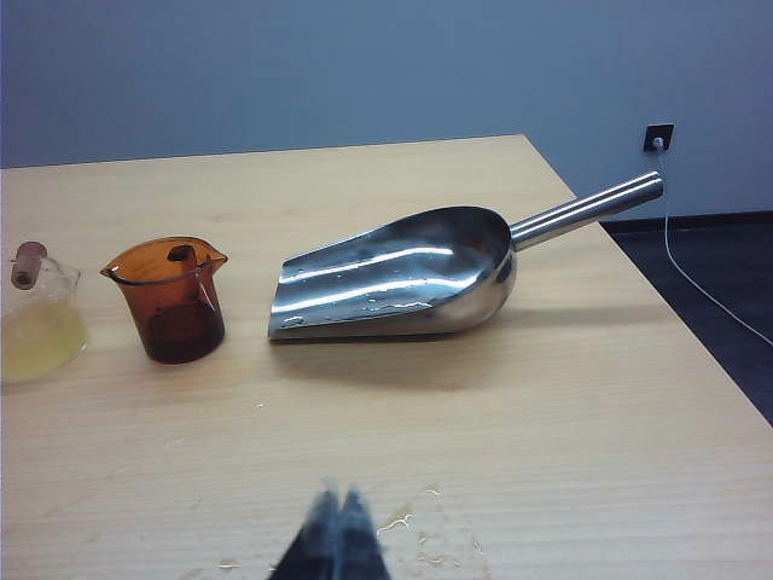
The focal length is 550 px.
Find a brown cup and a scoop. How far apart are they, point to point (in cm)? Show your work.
Brown cup: at (169, 299), depth ≈ 32.3 cm
Scoop: at (405, 271), depth ≈ 38.0 cm
Gap across the image ≈ 14.1 cm
Depth gap = 38.0 - 32.3 = 5.7 cm
Distance = sqrt(gap across the image^2 + depth gap^2) = sqrt(14.1^2 + 5.7^2) = 15.2 cm
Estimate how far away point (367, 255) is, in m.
0.393
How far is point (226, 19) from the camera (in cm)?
150.6
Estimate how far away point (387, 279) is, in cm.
37.6
